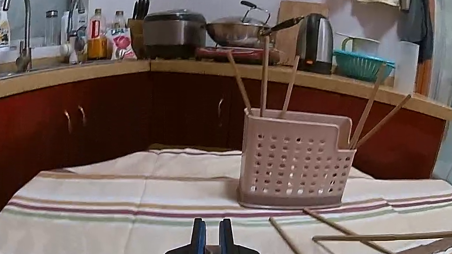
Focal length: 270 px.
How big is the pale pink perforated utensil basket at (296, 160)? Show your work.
Real size: about 15.7 cm
Opposite edges: (293, 208), (302, 112)
Size in pixels = sqrt((302 - 293)^2 + (208 - 112)^2) = 96 px
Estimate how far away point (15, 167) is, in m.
0.582
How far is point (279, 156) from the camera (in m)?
0.386
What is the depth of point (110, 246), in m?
0.316
